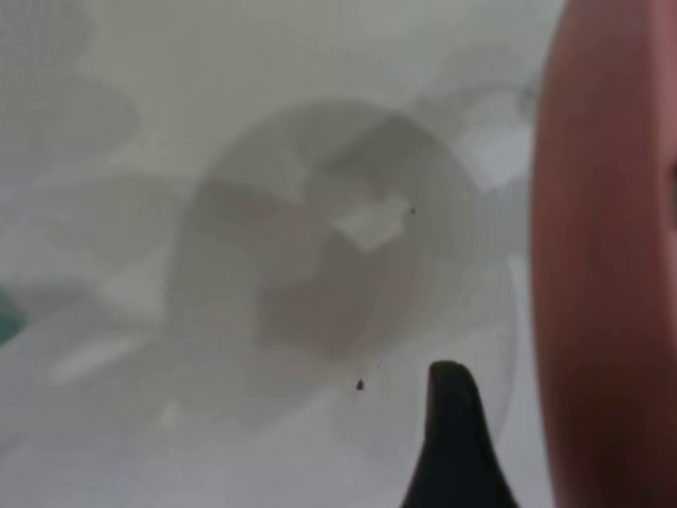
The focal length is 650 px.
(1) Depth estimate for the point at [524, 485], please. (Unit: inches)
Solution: 13.6 inches
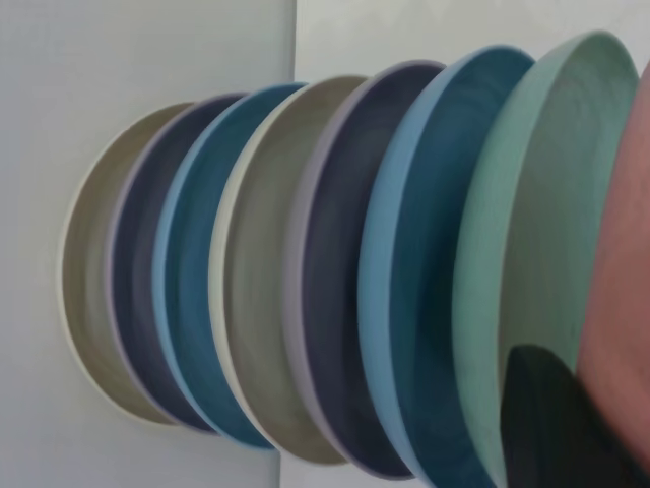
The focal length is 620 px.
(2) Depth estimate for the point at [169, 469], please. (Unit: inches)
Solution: 14.2 inches
